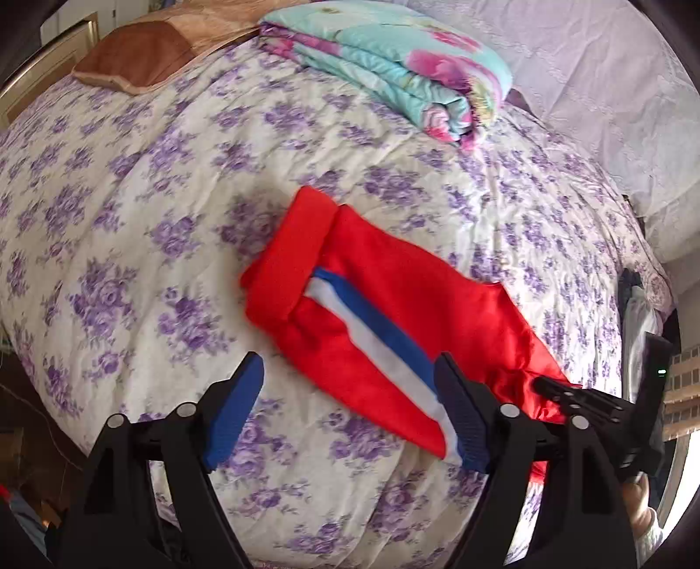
camera range to the red pants at 376,307 = 20.3 centimeters
the spot at 460,331 depth value = 22.5 centimeters
depth to the bed at 131,197 = 20.0 centimeters
the spot at 235,213 z distance from camera = 22.6 centimeters
